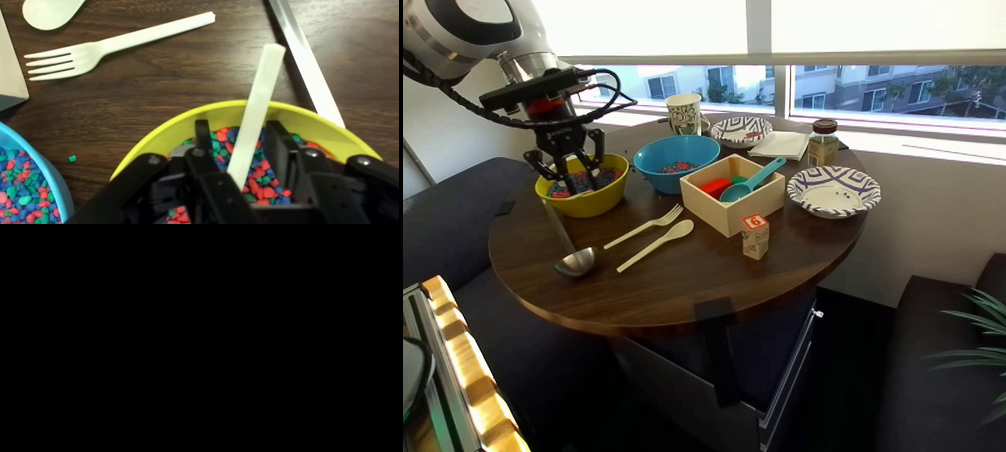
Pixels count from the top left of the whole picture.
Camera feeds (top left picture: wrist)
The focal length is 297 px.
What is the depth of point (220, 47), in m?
0.231
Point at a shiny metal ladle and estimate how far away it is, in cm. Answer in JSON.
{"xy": [304, 55], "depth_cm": 20.5}
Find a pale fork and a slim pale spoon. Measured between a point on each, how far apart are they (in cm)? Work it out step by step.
Pale fork: pixel (123, 42), depth ≈ 23.0 cm
Slim pale spoon: pixel (257, 110), depth ≈ 15.7 cm
Difference across the image ≈ 10.0 cm
Depth difference = 23.0 - 15.7 = 7.3 cm
Straight-line distance = √(difference across the image² + depth difference²) = √(10.0² + 7.3²) = 12.4 cm
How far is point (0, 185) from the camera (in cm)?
23.4
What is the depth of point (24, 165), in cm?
23.1
